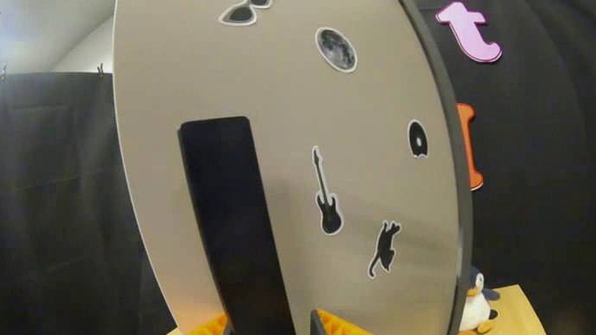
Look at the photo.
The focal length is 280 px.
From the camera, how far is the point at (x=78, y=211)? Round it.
76 centimeters
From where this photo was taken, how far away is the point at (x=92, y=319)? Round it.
66 centimeters
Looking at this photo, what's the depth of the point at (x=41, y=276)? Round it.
58 centimeters
